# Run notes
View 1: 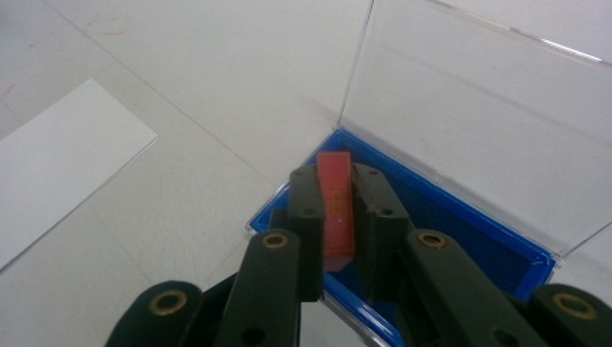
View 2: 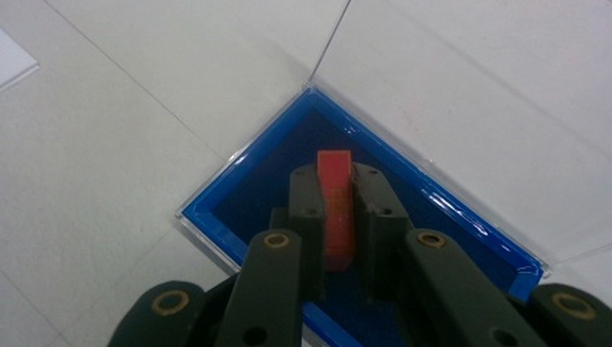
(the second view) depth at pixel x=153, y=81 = 16 centimeters
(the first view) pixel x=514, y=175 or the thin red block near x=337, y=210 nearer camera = the thin red block near x=337, y=210
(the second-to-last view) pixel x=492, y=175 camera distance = 19 centimeters
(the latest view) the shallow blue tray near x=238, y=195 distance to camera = 13 centimeters
